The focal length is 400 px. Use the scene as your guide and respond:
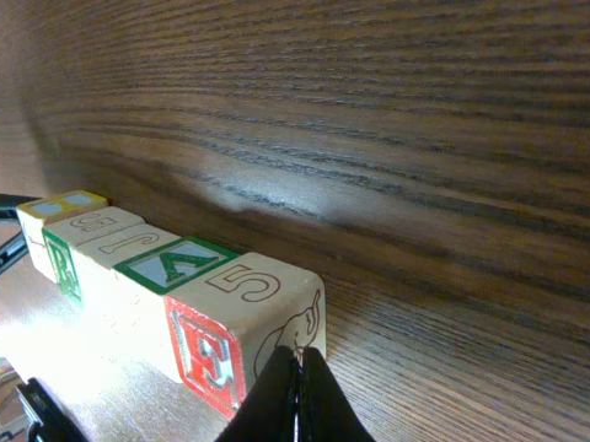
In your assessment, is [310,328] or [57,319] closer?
[310,328]

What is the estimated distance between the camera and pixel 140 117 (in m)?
0.14

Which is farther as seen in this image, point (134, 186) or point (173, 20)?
point (134, 186)

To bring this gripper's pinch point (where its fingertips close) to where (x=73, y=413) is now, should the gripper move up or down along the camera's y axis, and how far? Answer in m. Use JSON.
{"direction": "down", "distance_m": 0.171}

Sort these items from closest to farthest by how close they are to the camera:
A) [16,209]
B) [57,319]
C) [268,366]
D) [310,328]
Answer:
[268,366], [310,328], [16,209], [57,319]

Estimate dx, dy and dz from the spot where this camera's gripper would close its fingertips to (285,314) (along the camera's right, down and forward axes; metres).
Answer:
(-0.002, -0.012, 0.002)

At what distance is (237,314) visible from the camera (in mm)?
93

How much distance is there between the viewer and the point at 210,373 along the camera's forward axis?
10.0cm

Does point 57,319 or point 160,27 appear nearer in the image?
point 160,27

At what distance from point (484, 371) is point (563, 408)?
14mm

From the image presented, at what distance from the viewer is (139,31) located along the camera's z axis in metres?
0.13

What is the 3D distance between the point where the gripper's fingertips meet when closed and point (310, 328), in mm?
13

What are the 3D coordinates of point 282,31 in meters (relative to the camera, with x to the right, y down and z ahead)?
(-0.003, -0.043, 0.090)

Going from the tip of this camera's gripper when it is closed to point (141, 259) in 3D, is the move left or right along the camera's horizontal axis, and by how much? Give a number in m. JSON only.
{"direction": "left", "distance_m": 0.048}

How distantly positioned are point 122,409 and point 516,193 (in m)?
0.30

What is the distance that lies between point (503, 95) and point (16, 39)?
230 millimetres

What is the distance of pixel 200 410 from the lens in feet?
0.62

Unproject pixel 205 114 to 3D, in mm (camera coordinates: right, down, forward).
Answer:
(-26, -31, 117)

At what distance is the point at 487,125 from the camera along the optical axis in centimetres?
6.8

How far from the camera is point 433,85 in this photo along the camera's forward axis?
7.2cm

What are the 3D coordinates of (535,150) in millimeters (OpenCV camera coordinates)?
(39, -11, 64)

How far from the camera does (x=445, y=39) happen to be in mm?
68

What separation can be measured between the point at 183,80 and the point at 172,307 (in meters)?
0.07

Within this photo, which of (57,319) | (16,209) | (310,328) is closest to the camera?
(310,328)

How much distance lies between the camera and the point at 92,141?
0.17 metres

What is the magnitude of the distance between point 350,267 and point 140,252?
0.07 metres

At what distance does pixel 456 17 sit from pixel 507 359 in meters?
0.06
